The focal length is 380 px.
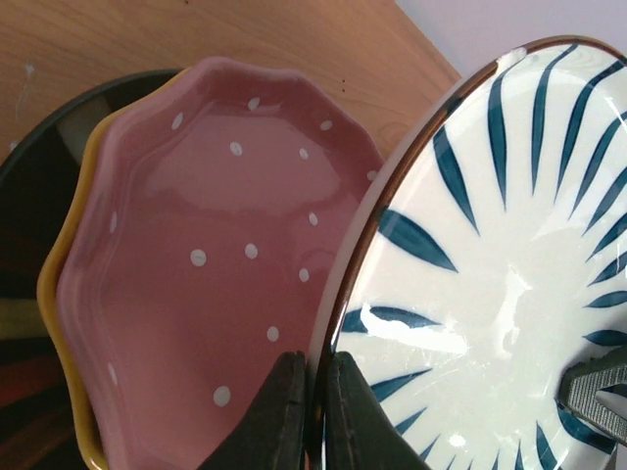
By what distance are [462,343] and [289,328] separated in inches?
2.74

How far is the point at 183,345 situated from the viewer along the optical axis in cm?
12.8

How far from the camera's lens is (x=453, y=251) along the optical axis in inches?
5.11

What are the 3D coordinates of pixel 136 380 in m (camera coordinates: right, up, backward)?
(-0.051, -0.043, -0.113)

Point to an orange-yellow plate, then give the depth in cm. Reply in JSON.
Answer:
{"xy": [48, 285], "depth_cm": 10.3}

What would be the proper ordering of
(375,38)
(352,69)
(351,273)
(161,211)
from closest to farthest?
(351,273) → (161,211) → (352,69) → (375,38)

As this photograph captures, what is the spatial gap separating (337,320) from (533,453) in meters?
0.14

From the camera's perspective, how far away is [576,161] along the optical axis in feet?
0.50

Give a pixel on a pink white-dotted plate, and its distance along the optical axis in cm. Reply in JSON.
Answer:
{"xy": [216, 264], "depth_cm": 14.4}

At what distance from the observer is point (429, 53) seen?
0.54m

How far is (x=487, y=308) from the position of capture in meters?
0.14

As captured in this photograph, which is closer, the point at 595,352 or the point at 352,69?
the point at 595,352

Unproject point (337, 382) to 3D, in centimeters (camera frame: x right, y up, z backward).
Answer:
(0.5, -2.8, -7.4)

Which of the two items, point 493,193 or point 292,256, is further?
point 292,256

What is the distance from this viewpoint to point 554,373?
168 millimetres

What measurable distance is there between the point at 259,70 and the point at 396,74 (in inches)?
12.32

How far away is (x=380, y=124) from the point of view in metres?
0.38

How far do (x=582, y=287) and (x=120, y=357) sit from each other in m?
0.19

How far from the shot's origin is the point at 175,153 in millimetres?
138
